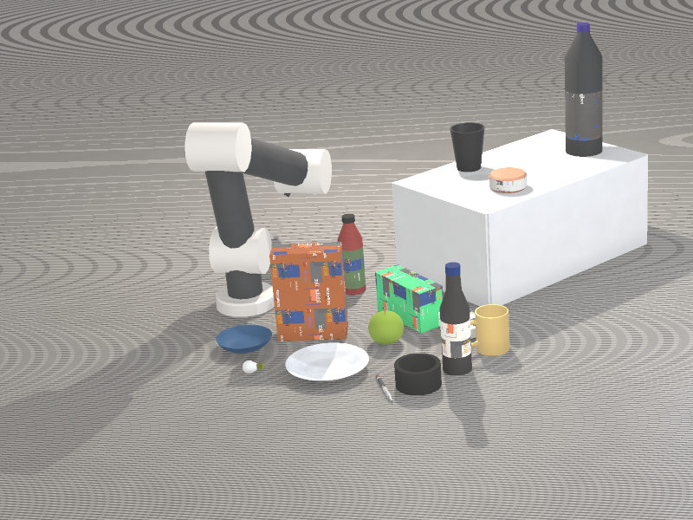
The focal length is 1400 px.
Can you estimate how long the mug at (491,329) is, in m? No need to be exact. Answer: Around 0.1 metres long.
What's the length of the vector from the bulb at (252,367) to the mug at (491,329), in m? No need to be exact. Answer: 0.5 metres
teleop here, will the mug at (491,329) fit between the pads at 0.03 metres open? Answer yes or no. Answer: No.
